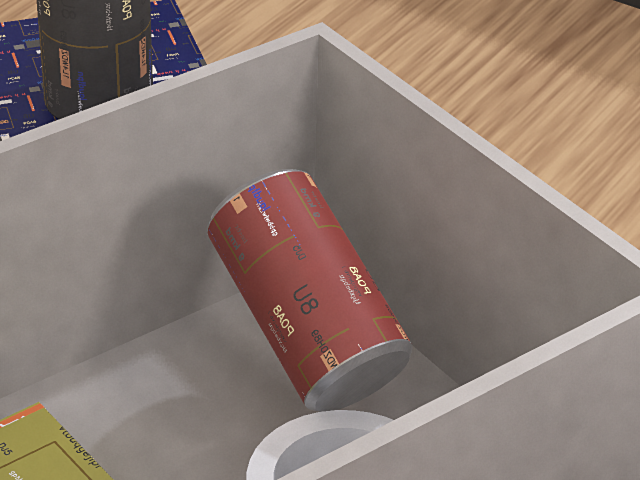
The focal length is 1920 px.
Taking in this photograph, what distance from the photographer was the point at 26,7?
1458 millimetres

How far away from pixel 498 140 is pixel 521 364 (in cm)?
46.1

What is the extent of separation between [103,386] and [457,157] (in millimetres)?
250

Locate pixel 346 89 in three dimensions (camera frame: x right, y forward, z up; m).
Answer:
(0.015, 1.113, 0.087)

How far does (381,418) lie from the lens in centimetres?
103.4

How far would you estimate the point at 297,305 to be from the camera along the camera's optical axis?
39.99 inches

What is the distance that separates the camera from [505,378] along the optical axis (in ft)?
2.898

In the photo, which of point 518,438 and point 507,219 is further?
point 507,219

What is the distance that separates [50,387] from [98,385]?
28mm

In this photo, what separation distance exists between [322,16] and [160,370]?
42.0cm

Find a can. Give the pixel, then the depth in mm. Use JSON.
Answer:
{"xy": [308, 290], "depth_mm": 1016}

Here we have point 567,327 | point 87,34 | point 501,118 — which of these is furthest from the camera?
point 501,118

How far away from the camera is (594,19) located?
57.67 inches

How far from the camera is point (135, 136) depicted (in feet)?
3.503

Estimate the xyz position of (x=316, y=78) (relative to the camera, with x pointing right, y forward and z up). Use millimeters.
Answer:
(-2, 1134, 95)

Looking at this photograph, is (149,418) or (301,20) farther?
(301,20)

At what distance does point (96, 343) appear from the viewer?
3.723 feet

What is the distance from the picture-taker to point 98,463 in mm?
1069
